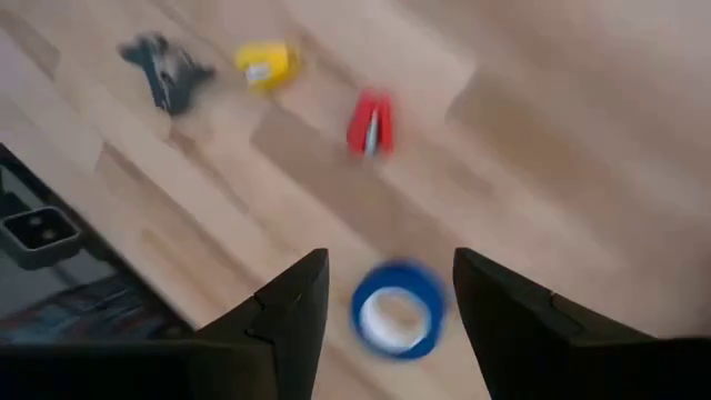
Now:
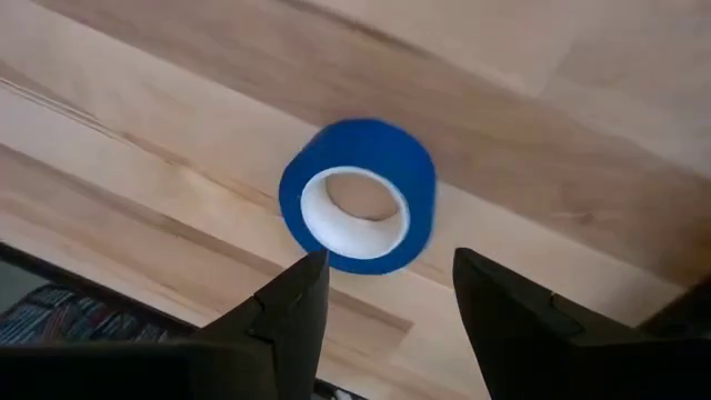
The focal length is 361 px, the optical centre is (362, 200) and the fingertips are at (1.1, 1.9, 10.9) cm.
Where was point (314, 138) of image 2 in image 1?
[374, 268]
